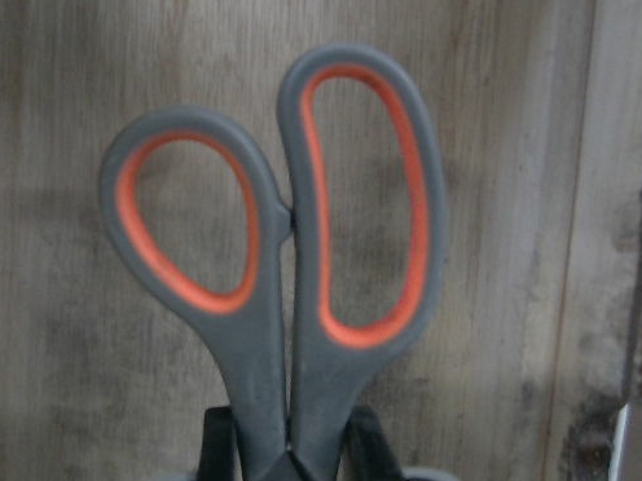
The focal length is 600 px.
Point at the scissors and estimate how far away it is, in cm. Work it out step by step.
Location: (289, 463)
Edges: (201, 338), (446, 217)
Size in the image = √((446 - 201)² + (338 - 217)²) = 273 px
True size ≈ 6.5 cm
Distance from the camera = focal length · true size / size in the image = 600 · 6.5 / 273 = 14.3 cm
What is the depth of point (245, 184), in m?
0.14
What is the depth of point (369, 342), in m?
0.14
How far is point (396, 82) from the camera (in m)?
0.14
